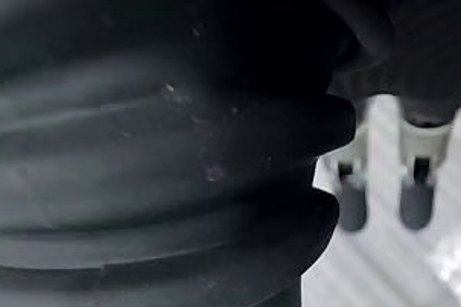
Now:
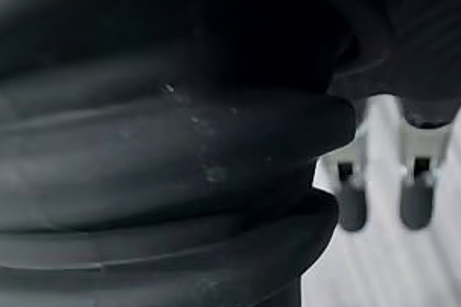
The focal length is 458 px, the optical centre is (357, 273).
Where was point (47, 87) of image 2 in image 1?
on the gripper
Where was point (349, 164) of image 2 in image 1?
on the gripper
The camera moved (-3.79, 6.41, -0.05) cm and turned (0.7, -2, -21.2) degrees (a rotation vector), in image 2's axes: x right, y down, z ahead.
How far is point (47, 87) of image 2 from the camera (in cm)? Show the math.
In image 1: it moves with the camera, so can't triangulate
Estimated depth: about 4.6 cm
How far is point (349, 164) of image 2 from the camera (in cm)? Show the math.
In image 1: it moves with the camera, so can't triangulate
Estimated depth: about 14.2 cm
